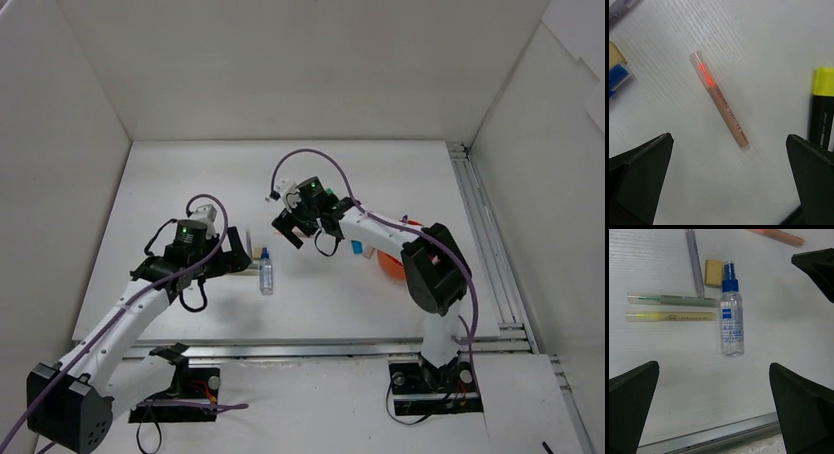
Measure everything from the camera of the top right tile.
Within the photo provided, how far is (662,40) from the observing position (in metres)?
0.198

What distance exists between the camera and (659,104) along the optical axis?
20.5 cm

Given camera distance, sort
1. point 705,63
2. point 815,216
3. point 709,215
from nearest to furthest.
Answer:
point 815,216 → point 705,63 → point 709,215

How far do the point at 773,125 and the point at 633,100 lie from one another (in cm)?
15.6

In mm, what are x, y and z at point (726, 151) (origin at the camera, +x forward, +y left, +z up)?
(221, -6, -45)

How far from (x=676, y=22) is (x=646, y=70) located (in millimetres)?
58

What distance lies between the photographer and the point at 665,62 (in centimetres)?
20.1

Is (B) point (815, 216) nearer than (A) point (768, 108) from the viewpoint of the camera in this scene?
Yes

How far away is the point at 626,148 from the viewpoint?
206mm

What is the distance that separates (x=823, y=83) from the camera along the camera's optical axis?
0.693ft

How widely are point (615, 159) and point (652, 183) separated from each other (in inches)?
1.20

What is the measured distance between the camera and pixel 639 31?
0.194 metres

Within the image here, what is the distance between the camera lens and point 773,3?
0.680 feet

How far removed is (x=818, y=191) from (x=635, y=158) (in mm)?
92

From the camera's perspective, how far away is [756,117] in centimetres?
22.0

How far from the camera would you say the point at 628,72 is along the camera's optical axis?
183mm

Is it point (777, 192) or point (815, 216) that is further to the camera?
point (777, 192)

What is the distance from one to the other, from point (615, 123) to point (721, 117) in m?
0.110

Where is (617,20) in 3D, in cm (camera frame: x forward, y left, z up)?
(18.8, 10.1, 8.9)

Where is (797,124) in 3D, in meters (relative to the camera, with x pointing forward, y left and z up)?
(0.228, -0.091, -0.015)

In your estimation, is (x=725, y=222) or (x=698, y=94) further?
(x=725, y=222)

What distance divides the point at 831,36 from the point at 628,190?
250mm

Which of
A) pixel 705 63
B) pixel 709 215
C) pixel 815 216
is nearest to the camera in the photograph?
pixel 815 216
